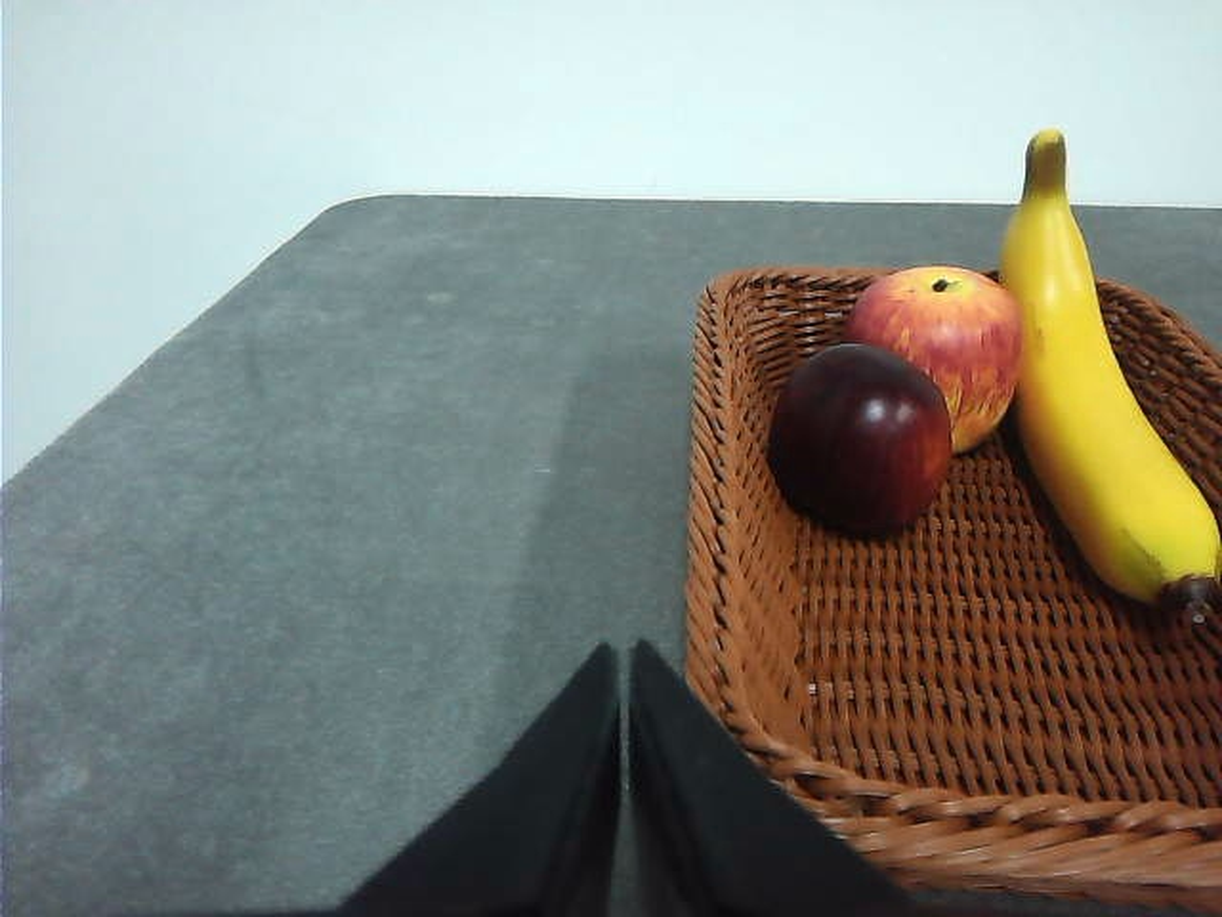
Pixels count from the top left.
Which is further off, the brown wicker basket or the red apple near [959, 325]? The farther one is the red apple.
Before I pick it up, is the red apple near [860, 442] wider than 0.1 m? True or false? False
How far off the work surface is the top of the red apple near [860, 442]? Its top is 0.07 m up.
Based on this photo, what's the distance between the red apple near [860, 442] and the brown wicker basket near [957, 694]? The distance is about 0.08 m.
